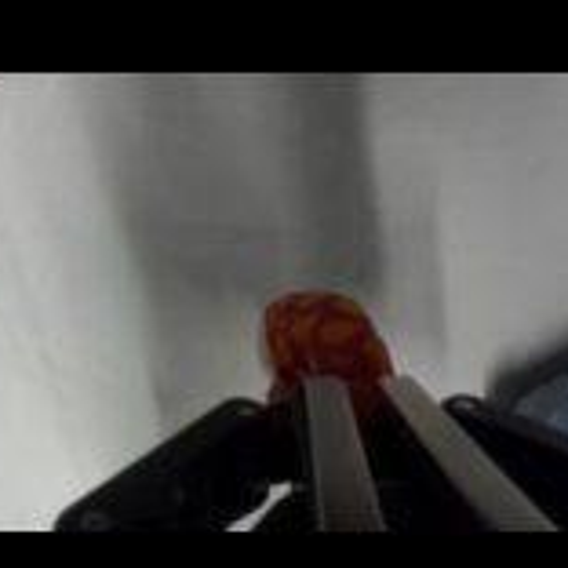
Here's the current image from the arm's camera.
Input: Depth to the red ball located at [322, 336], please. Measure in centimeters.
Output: 14
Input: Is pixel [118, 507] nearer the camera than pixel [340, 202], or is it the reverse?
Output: pixel [118, 507]
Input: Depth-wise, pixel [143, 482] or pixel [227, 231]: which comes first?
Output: pixel [143, 482]
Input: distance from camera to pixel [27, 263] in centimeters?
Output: 18
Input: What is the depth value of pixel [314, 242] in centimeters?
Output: 19
